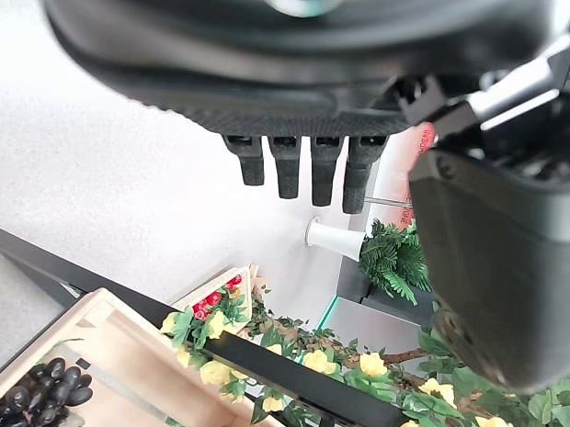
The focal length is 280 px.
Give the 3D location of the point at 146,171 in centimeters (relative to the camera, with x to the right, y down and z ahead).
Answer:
(-39.7, -12.2, 83.1)

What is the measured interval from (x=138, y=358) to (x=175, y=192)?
24.13 inches

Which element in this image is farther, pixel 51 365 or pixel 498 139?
pixel 51 365

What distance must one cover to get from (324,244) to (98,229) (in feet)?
4.717

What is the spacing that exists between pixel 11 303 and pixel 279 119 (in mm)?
797

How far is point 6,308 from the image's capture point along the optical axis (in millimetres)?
589

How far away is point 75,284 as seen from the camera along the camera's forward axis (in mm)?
431

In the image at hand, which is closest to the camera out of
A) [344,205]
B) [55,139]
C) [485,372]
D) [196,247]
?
[485,372]

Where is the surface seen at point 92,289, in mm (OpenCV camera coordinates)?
(-281, 112, 421)

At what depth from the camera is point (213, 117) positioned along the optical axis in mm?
75

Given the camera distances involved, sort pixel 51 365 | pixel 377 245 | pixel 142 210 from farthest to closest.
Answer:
1. pixel 377 245
2. pixel 142 210
3. pixel 51 365

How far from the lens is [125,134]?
0.755 meters

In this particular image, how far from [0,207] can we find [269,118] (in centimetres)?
73.0

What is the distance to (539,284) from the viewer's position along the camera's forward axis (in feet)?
0.187

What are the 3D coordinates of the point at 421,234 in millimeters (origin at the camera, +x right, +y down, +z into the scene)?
(42, 6, 83)

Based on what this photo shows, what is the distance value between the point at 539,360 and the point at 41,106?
2.641ft

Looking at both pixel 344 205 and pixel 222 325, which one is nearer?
pixel 344 205

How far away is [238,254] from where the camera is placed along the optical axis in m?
1.329

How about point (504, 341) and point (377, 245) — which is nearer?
point (504, 341)

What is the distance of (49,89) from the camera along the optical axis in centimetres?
59.7

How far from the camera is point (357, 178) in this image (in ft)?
0.478

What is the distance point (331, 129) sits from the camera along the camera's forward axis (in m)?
0.079

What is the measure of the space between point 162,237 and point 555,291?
98.3cm
